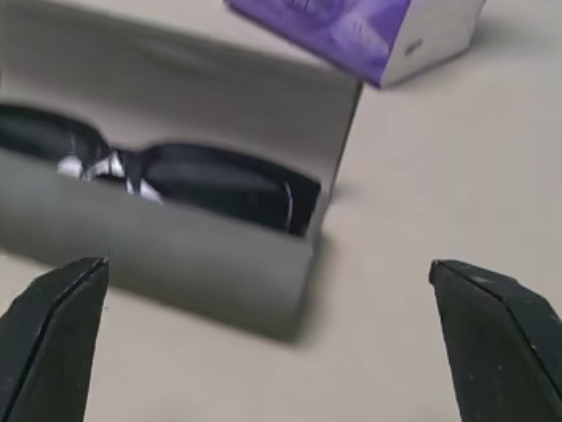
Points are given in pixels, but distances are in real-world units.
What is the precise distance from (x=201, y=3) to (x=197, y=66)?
0.501ft

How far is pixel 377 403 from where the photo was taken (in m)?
0.18

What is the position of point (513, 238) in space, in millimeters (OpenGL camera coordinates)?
(90, -11, -258)

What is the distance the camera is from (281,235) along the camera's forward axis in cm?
19.0

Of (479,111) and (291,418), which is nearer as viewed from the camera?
(291,418)

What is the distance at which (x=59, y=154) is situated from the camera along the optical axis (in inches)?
8.13

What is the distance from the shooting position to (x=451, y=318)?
0.12 metres

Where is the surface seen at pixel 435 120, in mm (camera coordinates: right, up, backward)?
(74, 44, -321)

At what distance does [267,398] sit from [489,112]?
0.723ft

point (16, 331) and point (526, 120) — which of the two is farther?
point (526, 120)

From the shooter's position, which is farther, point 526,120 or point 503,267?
point 526,120

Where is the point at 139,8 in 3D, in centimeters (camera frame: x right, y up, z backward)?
(-8.3, 11.8, -36.3)

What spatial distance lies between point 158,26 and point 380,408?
15.8 cm

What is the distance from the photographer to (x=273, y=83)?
0.24 meters

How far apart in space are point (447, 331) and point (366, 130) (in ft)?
0.63

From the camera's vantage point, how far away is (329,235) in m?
0.24

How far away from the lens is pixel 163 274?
0.632 feet

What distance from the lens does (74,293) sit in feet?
0.34

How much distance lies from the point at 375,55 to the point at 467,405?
0.802 ft

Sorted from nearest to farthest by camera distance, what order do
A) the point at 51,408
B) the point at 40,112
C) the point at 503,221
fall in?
the point at 51,408, the point at 40,112, the point at 503,221

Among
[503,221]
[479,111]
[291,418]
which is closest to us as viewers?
[291,418]

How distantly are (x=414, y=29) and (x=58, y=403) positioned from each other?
28.3 cm

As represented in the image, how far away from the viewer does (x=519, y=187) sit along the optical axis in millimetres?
289
